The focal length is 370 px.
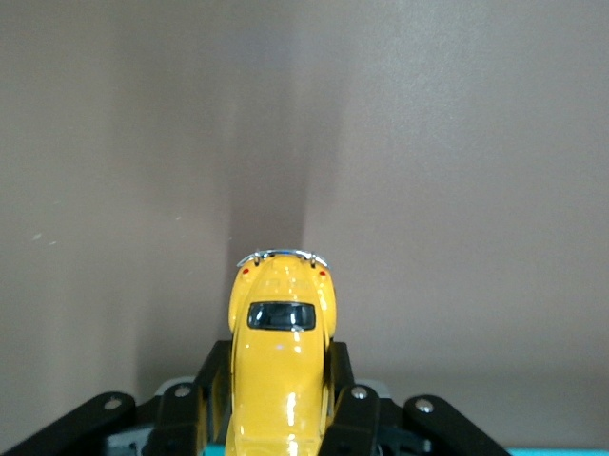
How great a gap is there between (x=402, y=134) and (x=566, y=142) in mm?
107

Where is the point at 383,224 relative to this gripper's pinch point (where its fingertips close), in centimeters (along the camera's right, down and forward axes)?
(6.1, -6.3, 7.8)

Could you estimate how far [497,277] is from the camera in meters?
0.245

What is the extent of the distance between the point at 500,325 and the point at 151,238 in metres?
0.242

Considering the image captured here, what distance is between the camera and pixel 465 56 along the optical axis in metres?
0.230

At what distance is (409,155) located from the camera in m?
0.237

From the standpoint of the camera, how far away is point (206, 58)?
9.13 inches

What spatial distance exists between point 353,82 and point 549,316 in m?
0.204

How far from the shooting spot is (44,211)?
0.799 ft

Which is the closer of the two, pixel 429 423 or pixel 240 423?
pixel 429 423

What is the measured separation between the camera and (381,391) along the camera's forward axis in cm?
17.7

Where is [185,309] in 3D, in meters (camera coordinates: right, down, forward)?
(-0.083, 0.054, 0.249)

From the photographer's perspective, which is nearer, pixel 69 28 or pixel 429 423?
pixel 429 423

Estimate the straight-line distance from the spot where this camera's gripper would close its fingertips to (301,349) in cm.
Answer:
2.8

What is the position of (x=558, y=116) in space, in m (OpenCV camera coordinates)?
(0.161, -0.073, 0.233)

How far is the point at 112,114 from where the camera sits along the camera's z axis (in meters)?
0.236

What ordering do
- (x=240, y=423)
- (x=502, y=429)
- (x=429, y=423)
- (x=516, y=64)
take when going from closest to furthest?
(x=429, y=423), (x=240, y=423), (x=516, y=64), (x=502, y=429)

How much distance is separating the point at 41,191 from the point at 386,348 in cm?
25.4

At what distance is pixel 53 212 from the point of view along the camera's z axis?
0.799 ft

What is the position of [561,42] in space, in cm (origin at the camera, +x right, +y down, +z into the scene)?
(16.0, -11.7, 22.8)

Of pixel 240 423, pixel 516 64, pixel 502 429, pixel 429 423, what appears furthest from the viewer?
pixel 502 429

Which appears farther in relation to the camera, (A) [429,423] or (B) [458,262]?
(B) [458,262]

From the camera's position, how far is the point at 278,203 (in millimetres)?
241

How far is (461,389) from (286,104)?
0.743 ft

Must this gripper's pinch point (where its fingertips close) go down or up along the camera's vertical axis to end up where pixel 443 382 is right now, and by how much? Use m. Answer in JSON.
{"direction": "down", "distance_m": 0.046}

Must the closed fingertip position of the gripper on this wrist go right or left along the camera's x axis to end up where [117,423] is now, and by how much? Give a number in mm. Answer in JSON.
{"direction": "left", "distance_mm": 42}

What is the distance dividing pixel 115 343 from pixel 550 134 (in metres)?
0.321
